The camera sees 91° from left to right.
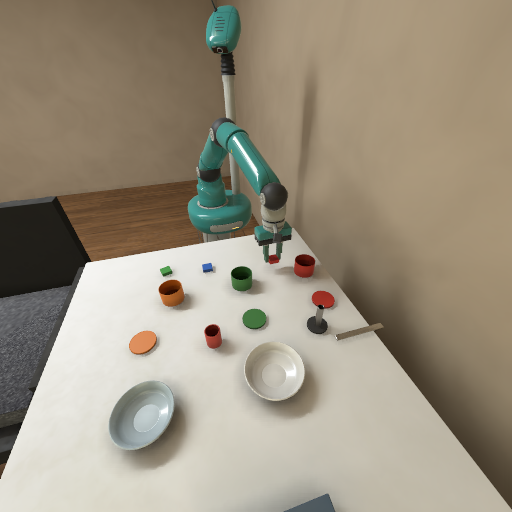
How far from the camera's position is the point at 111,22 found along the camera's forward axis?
2.709m

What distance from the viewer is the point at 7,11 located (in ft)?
8.119

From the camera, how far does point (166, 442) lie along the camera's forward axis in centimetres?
48.8

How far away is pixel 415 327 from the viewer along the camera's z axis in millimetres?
888

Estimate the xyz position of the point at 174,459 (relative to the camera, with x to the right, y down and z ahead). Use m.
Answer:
(-0.151, 0.378, 0.467)

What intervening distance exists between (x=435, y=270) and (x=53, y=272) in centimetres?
165.4

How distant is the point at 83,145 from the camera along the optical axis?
3285mm

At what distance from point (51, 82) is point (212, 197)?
308.7cm

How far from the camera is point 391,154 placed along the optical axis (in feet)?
2.796

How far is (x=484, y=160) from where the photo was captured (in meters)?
0.591

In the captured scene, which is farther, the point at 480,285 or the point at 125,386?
the point at 480,285

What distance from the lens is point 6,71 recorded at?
2710 mm

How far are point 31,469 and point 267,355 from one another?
1.599ft

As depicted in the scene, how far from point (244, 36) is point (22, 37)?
240.2 cm

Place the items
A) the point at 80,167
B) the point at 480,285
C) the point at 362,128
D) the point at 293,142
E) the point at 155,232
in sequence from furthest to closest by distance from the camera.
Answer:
the point at 80,167
the point at 155,232
the point at 293,142
the point at 362,128
the point at 480,285

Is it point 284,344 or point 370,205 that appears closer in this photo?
point 284,344

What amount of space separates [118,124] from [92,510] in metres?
3.857

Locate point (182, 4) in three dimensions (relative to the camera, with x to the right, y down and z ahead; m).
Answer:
(-0.813, -2.781, 2.776)

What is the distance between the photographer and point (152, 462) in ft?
1.521

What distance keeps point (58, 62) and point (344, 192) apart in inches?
140.72

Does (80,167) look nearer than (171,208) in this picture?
No

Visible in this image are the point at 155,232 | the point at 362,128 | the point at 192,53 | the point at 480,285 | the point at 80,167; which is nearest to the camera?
the point at 480,285

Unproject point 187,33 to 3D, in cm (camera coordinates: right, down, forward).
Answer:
(-79.8, -259.3, 292.6)
